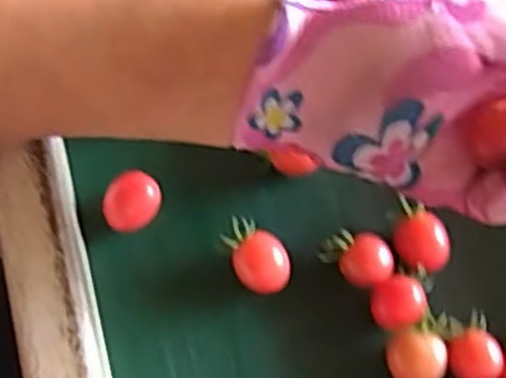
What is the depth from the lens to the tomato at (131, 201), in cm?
39.4
